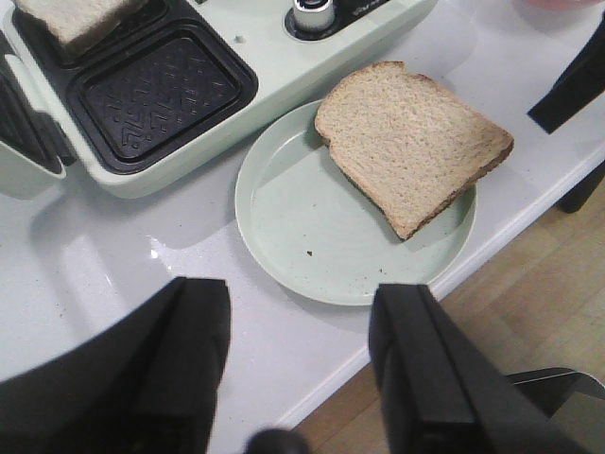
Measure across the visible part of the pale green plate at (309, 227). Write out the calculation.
Real size ≈ 17.8 cm
Opposite edges: (244, 161), (441, 272)
Size in pixels = √((441 - 244)² + (272 - 161)²) = 226 px
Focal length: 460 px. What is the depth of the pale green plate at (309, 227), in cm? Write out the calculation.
Distance = focal length × real size / size in pixels = 460 × 17.8 / 226 = 36.2 cm
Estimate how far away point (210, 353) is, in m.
0.092
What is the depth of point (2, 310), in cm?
36.5
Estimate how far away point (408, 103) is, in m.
0.395
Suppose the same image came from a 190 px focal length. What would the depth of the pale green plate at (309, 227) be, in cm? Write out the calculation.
Distance = focal length × real size / size in pixels = 190 × 17.8 / 226 = 15.0 cm
